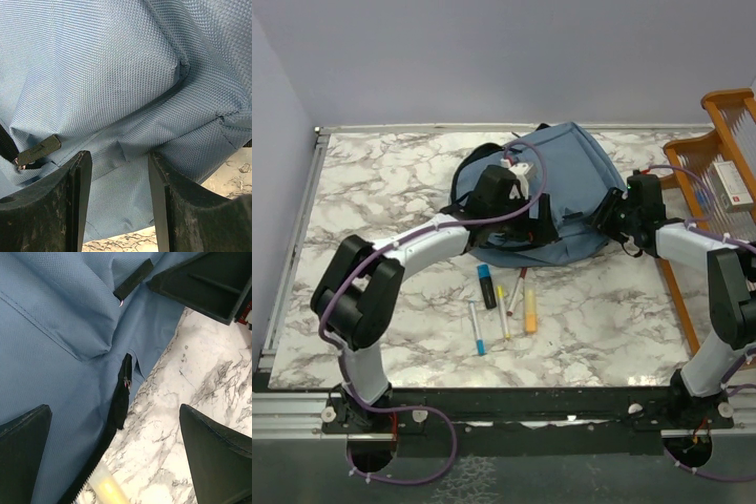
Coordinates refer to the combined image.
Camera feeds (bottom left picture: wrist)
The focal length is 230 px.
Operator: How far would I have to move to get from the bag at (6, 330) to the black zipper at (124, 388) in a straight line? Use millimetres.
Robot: 97
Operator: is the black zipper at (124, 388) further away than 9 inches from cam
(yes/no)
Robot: No.
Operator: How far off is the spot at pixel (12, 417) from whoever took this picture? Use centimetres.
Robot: 16.3
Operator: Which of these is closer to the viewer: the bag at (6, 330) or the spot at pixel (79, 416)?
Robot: bag at (6, 330)
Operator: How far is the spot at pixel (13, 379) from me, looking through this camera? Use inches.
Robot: 6.4
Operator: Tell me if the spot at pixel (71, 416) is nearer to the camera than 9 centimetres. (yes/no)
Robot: No.
